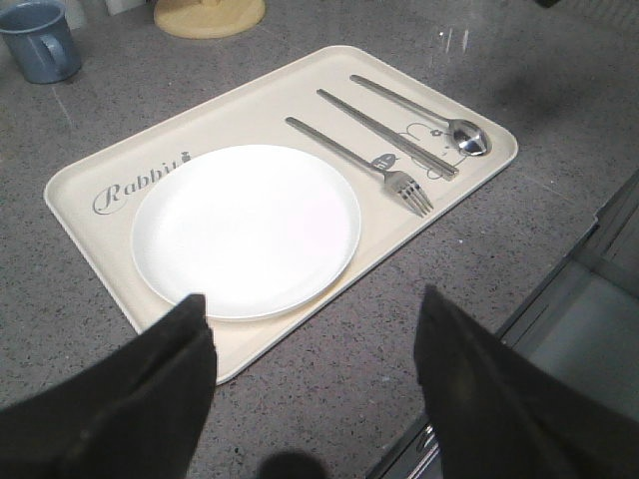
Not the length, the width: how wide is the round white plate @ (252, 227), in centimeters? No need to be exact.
roughly 18cm

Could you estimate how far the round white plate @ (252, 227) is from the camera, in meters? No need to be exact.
Depth: 0.41m.

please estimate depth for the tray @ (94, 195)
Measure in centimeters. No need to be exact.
Roughly 44cm from the viewpoint.

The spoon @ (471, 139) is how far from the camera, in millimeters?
Its depth is about 478mm.

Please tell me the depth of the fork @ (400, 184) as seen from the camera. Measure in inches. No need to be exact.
Around 17in.

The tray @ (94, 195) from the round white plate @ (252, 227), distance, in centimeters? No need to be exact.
My estimate is 15cm.

